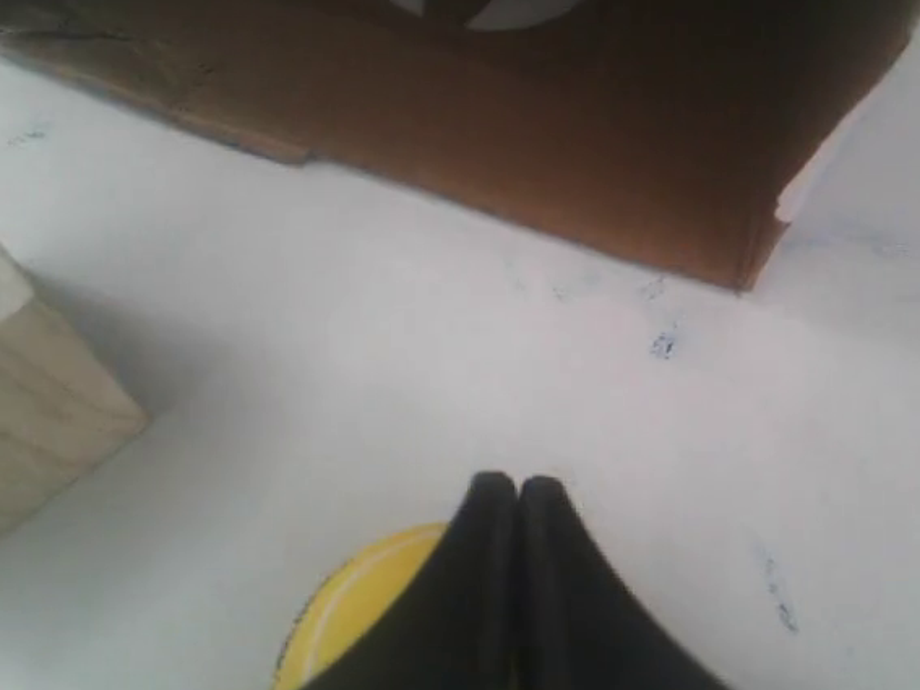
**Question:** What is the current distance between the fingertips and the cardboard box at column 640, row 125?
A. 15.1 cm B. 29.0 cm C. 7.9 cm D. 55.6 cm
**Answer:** A. 15.1 cm

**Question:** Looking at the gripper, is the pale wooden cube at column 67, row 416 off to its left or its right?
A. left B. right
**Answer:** A. left

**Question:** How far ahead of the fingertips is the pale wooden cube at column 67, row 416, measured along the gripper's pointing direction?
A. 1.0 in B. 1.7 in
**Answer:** B. 1.7 in

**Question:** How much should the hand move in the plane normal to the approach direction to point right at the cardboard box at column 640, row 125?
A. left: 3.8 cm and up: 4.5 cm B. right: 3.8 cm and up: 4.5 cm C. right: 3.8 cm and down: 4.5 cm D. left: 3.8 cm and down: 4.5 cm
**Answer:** B. right: 3.8 cm and up: 4.5 cm

